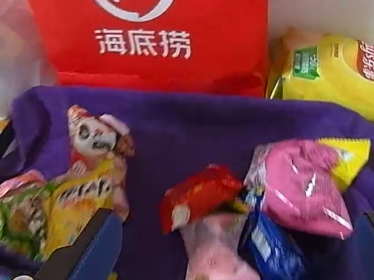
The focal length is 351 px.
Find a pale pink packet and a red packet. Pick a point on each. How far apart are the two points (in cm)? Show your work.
Pale pink packet: at (217, 255), depth: about 22.8 cm
Red packet: at (200, 195), depth: about 24.8 cm
Difference in the image plane: about 4.0 cm
Depth difference = 24.8 - 22.8 = 2.0 cm
Distance = sqrt(difference in the image plane^2 + depth difference^2) = sqrt(4.0^2 + 2.0^2) = 4.5 cm
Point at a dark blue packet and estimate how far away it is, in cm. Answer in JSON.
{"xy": [277, 246], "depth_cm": 21.3}
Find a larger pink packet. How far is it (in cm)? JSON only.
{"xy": [302, 190], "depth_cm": 22.8}
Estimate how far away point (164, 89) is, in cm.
33.5
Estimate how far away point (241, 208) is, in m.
0.252
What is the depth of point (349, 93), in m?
0.332
